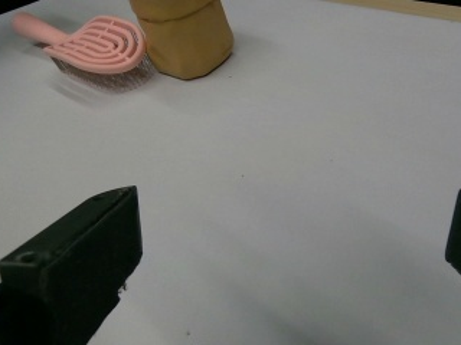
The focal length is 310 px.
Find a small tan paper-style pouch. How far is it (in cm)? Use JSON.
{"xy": [185, 25], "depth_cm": 26.0}
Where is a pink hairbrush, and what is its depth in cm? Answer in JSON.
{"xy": [100, 55], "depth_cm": 28.5}
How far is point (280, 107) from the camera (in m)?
0.256
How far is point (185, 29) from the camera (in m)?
0.262
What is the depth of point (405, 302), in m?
0.146
